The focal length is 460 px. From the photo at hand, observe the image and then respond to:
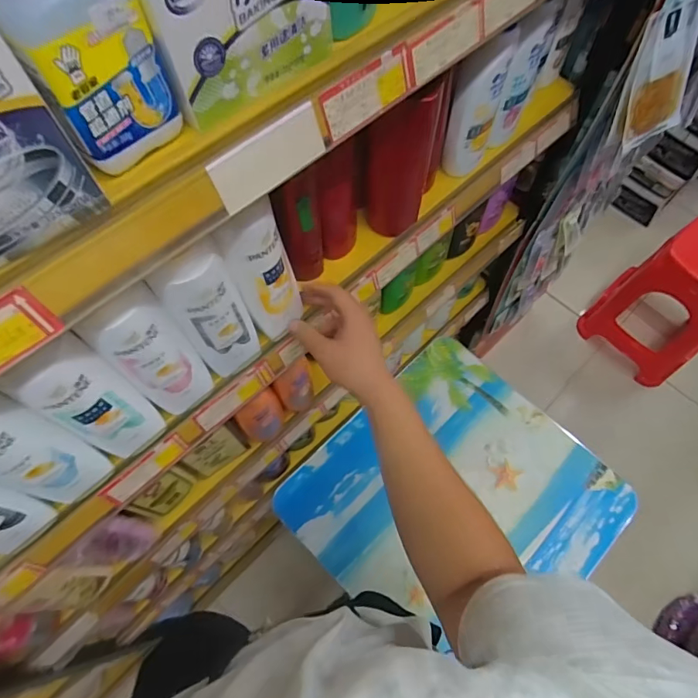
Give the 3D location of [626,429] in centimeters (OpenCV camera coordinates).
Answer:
(103.8, 30.3, 164.9)

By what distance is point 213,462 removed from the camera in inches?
29.08

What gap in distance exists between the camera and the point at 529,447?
1.009 metres

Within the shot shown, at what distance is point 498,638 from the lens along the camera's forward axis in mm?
301

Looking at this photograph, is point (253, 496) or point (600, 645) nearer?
point (600, 645)

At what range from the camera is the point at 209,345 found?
0.479 meters

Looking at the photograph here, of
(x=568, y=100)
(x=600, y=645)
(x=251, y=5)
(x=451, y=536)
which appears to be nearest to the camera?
(x=600, y=645)

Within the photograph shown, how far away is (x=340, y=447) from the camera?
3.407 ft

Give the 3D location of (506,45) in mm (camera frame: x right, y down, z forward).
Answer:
(177, -335, 529)

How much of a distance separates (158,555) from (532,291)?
1167 millimetres

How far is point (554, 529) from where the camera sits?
94.0 centimetres

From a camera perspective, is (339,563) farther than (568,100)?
Yes

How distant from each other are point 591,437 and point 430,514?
1.538m

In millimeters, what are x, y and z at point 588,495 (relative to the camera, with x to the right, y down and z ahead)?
(540, 332, 988)

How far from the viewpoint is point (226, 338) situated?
482 mm

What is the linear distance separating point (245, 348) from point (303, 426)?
33.5 centimetres

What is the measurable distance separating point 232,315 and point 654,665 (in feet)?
1.356

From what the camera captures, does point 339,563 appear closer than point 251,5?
No

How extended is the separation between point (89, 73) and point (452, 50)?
0.972ft

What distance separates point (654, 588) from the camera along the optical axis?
1.496 meters

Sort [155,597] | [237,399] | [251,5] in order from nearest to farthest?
1. [251,5]
2. [237,399]
3. [155,597]

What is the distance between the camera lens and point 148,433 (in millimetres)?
499

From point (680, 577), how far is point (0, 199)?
1948mm
